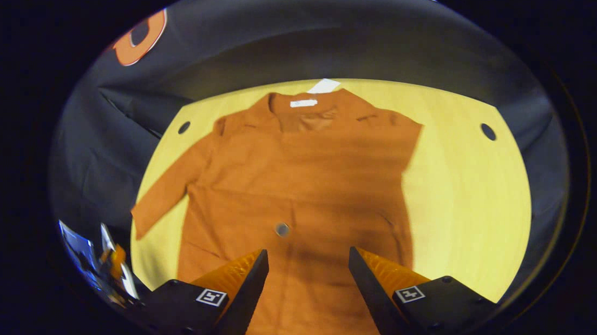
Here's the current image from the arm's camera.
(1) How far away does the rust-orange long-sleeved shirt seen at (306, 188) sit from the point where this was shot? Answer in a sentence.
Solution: The camera sees the rust-orange long-sleeved shirt seen at (306, 188) at a depth of 253 mm.
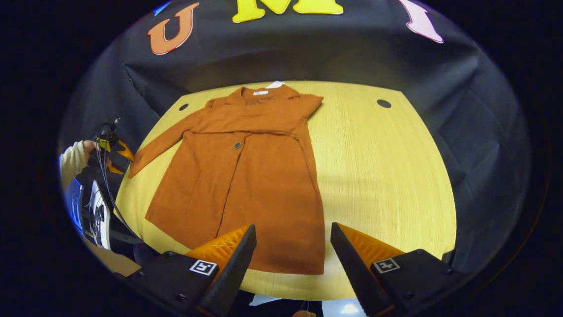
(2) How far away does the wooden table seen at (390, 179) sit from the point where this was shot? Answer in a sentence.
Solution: The camera sees the wooden table seen at (390, 179) at a depth of 287 mm.
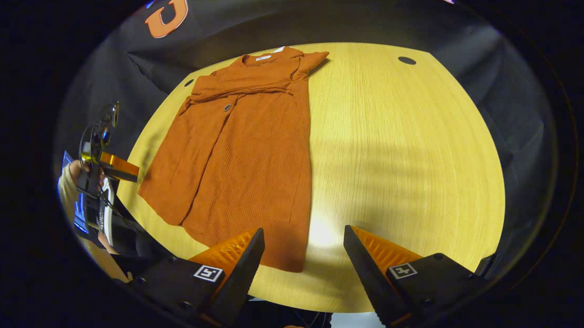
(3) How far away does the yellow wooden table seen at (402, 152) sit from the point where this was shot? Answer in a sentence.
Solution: The camera sees the yellow wooden table seen at (402, 152) at a depth of 209 mm.
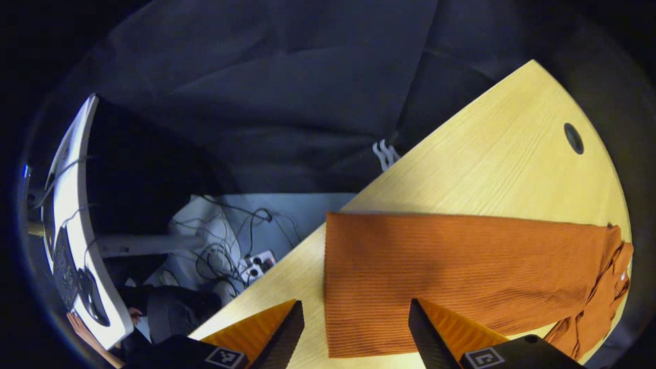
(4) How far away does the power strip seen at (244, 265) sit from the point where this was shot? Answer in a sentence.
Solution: The camera sees the power strip seen at (244, 265) at a depth of 774 mm.
